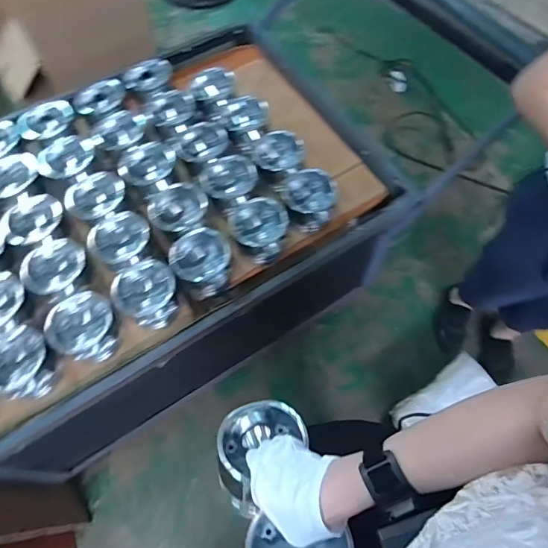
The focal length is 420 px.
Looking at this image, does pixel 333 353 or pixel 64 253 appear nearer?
pixel 64 253

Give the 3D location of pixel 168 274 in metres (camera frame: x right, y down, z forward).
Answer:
(-0.205, -0.001, 0.822)

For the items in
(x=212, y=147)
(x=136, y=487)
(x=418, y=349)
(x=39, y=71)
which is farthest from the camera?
(x=39, y=71)

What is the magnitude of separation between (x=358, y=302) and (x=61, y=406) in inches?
41.79

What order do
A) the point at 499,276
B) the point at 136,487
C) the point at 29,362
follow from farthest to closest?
1. the point at 136,487
2. the point at 499,276
3. the point at 29,362

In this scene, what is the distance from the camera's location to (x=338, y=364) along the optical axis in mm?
1491

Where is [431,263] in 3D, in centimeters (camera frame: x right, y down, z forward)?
(62.1, -4.2, 166.1)

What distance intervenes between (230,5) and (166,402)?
2143 mm

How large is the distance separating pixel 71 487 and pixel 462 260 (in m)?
1.599

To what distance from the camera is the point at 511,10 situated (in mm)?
2199

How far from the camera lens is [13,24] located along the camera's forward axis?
1.601 m

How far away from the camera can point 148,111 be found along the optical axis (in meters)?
1.027

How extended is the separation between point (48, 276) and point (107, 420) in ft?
1.709

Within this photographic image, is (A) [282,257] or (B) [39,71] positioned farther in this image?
(B) [39,71]

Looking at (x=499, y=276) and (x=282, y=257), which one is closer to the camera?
(x=282, y=257)

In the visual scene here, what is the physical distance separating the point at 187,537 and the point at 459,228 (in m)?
1.492

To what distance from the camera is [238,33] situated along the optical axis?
124.7cm

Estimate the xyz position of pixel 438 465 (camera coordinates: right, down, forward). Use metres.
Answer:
(0.147, 0.172, 0.382)

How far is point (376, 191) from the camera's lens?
39.09 inches

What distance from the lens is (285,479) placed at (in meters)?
0.442

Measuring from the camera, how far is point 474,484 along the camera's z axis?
35.8 centimetres

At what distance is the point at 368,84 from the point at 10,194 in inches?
64.92

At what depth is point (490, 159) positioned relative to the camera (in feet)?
5.847
